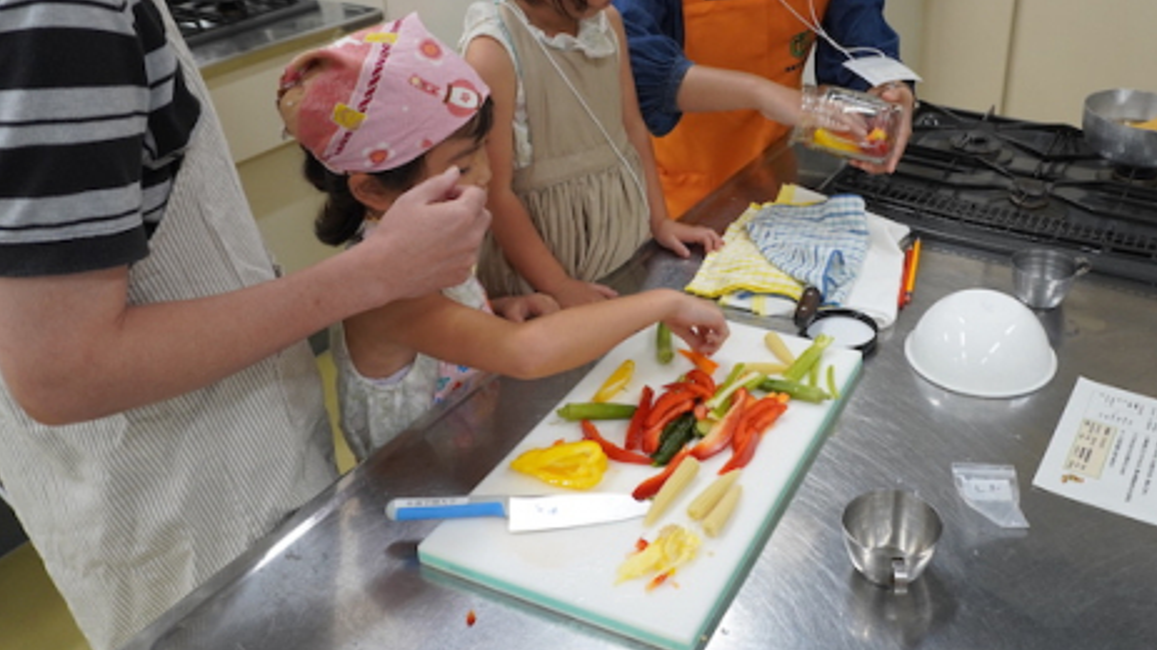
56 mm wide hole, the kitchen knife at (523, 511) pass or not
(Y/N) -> Y
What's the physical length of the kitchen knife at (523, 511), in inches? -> Probably 9 in.
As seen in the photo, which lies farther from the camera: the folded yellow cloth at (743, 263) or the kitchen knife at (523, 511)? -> My answer is the folded yellow cloth.
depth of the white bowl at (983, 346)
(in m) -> About 1.35 m from the camera.
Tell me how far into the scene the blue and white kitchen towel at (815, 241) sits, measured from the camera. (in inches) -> Depth: 62 in.
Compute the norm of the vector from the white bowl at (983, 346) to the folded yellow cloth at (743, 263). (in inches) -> They're about 13 in apart.
